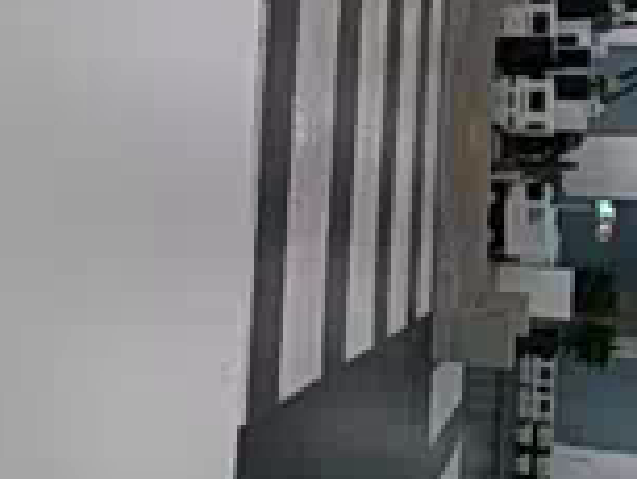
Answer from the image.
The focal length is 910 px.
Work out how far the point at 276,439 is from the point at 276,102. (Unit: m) 1.18 metres
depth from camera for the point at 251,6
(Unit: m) 0.61 metres
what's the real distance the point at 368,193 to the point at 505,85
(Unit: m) 5.03 metres
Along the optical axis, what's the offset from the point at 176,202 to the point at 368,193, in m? 3.87 metres
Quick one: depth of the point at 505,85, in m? 8.98 metres
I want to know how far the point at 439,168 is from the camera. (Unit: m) 6.47 metres
